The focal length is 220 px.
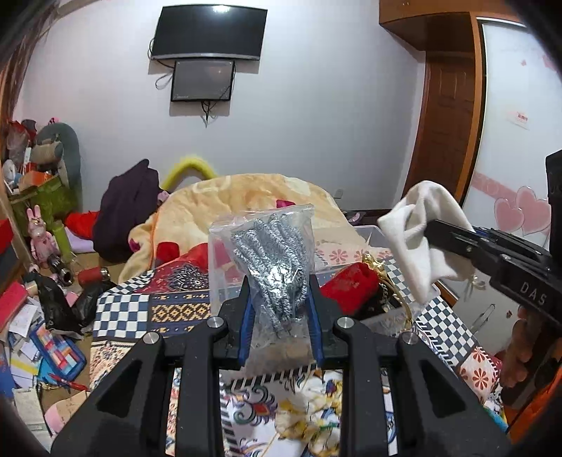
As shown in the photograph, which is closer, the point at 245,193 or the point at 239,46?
the point at 245,193

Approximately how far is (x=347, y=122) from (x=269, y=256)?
5.996 ft

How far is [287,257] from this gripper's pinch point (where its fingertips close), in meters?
0.02

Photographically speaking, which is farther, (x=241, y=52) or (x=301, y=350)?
(x=241, y=52)

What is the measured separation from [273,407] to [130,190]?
0.81 m

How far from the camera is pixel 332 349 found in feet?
0.22

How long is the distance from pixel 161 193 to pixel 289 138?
1.06m

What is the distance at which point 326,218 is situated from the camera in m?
0.81

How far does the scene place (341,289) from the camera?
19.9cm

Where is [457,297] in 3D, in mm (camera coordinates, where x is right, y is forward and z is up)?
(1169, 1025, -467)

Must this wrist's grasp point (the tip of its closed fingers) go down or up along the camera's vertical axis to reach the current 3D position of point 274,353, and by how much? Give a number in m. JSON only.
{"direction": "down", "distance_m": 0.062}

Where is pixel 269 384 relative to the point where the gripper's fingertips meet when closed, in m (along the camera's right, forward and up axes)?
(-0.012, 0.043, -0.123)

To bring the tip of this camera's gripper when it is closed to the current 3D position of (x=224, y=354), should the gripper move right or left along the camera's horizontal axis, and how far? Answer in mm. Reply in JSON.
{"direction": "left", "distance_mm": 20}

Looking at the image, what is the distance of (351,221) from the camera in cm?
153.8

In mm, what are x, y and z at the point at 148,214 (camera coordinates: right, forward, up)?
(-469, 655, 44)

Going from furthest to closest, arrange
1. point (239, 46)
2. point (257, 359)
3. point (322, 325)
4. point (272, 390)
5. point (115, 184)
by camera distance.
point (239, 46) → point (115, 184) → point (272, 390) → point (257, 359) → point (322, 325)

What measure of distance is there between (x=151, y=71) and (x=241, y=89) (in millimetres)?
653

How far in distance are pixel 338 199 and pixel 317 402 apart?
1.94 m

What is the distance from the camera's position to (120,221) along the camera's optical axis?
58.8 centimetres

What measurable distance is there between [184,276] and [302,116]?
1.48 metres

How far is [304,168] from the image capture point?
169.8 cm

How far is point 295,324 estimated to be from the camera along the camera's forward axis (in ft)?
0.36

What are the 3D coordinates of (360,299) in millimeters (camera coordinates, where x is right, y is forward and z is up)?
(74, 185, -68)

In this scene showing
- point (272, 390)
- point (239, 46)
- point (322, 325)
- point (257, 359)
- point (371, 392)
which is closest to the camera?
point (371, 392)

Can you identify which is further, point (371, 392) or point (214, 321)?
point (214, 321)

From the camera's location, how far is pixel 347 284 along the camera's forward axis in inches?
8.00

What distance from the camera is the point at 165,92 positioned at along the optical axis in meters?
1.06
